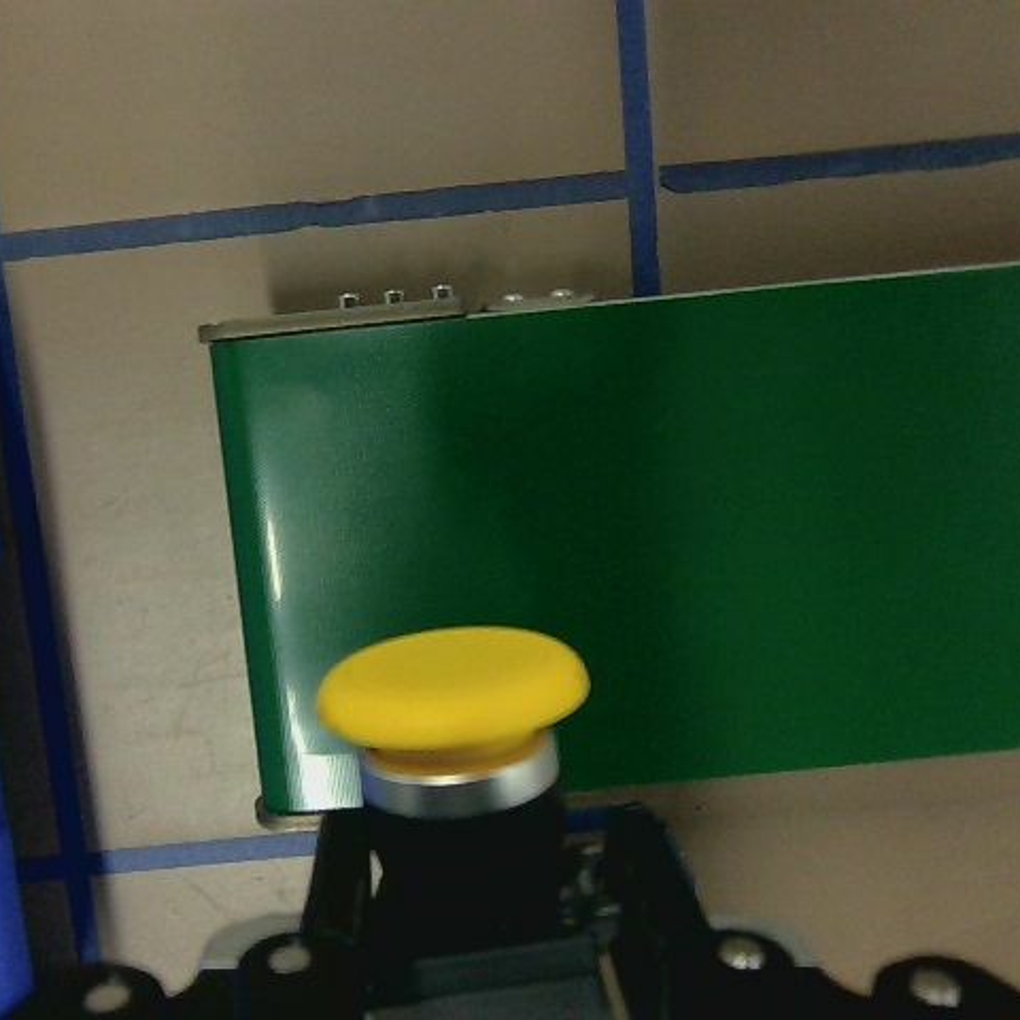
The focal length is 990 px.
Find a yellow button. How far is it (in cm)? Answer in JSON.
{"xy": [460, 691], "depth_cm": 14.2}
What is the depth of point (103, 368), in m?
0.369
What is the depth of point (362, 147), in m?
0.357
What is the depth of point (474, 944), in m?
0.135
